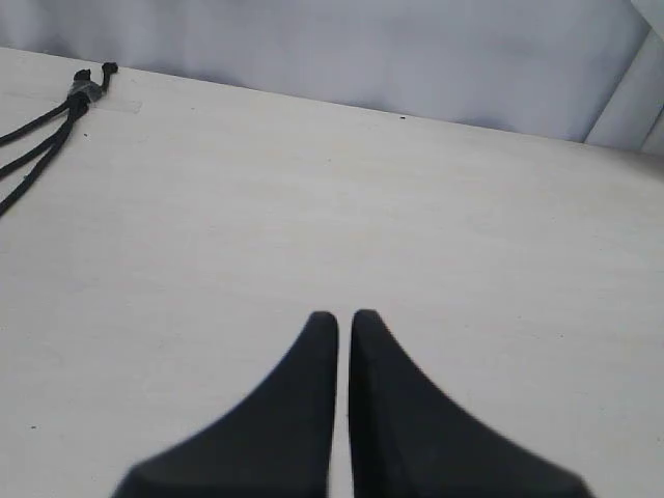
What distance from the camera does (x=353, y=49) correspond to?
2.174 feet

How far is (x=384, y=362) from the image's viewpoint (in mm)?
91

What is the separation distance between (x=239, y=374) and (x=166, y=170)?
24.7cm

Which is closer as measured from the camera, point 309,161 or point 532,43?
point 309,161

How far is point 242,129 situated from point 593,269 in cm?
39.6

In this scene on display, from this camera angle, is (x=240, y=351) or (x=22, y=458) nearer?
(x=22, y=458)

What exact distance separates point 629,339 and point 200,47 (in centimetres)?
57.5

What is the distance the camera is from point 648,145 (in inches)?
29.49

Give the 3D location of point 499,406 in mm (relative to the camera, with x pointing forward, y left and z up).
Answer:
(338, -111, -117)

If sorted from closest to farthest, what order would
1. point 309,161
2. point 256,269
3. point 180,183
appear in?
point 256,269, point 180,183, point 309,161

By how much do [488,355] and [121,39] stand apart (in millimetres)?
580

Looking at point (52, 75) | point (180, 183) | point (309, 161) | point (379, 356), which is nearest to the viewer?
point (379, 356)

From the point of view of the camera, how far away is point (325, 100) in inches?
27.68

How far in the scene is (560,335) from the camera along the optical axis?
0.404m

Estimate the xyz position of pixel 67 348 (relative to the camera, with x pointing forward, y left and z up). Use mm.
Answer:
(317, 161, -73)

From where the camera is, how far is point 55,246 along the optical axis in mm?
386

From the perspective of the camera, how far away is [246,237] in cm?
43.3

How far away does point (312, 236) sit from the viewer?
0.450 meters

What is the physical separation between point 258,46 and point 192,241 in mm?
346

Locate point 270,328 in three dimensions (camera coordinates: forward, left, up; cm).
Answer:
(35.7, 4.2, -7.0)

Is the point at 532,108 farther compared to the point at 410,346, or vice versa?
the point at 532,108

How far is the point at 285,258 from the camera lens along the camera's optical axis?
419 mm

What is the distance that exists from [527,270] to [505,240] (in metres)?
0.044
